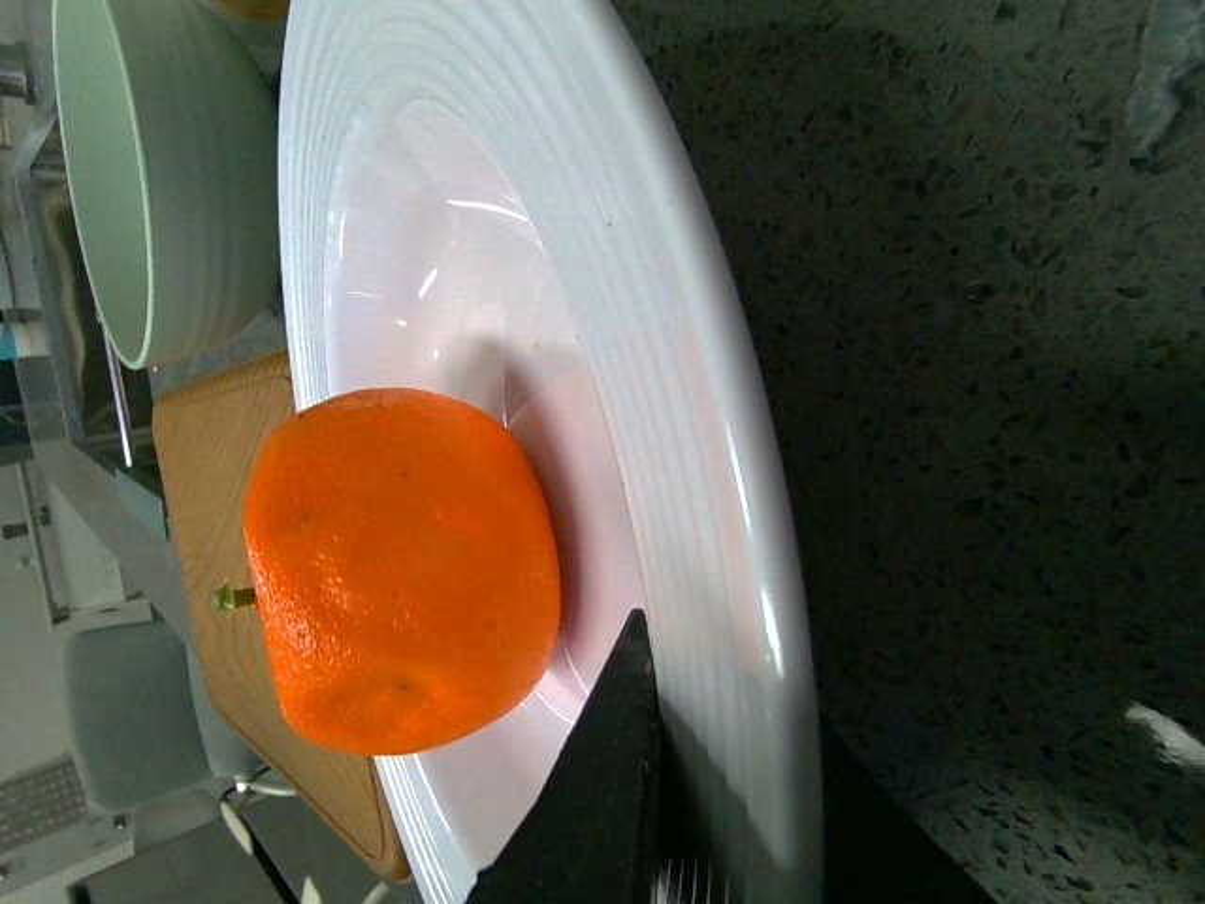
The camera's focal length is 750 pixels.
### Width of the orange seen at column 400, row 528 greater than 10 centimeters?
nope

### If I'm looking through this camera, how far away is the orange seen at column 400, row 528? Use cm. Digits only.
13.2

### What's the length of the vector from the plate seen at column 562, row 206 to the orange seen at column 400, row 528? Use cm. Digits only.
7.5

